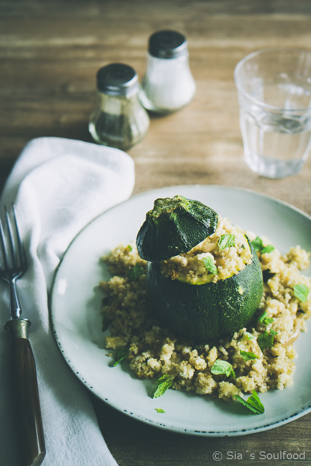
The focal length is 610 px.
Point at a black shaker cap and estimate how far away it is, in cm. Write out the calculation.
Pixel: (117, 79)
Opposite edges: (97, 79), (137, 79)
Apparent span = 137 − 97 = 40 px
Actual span ≈ 3.7 cm
Depth = focal length × actual span / apparent span = 610 × 3.7 / 40 = 56.4 cm
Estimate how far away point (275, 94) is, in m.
0.62
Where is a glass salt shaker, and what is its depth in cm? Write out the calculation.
Pixel: (118, 108)
Opposite edges: (115, 63), (120, 148)
Apparent span = √((120 − 115)² + (148 − 63)²) = 85 px
Actual span ≈ 8.1 cm
Depth = focal length × actual span / apparent span = 610 × 8.1 / 85 = 58.1 cm
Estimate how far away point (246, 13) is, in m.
0.80
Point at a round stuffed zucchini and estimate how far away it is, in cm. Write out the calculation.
Pixel: (190, 288)
Opposite edges: (160, 199), (231, 333)
Apparent span = √((231 − 160)² + (333 − 199)²) = 152 px
Actual span ≈ 10.4 cm
Depth = focal length × actual span / apparent span = 610 × 10.4 / 152 = 41.7 cm
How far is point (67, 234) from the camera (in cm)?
50.6
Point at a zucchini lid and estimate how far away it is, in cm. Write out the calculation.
Pixel: (174, 227)
Opposite edges: (137, 248), (212, 209)
Apparent span = √((212 − 137)² + (248 − 209)²) = 85 px
Actual span ≈ 5.6 cm
Depth = focal length × actual span / apparent span = 610 × 5.6 / 85 = 40.2 cm
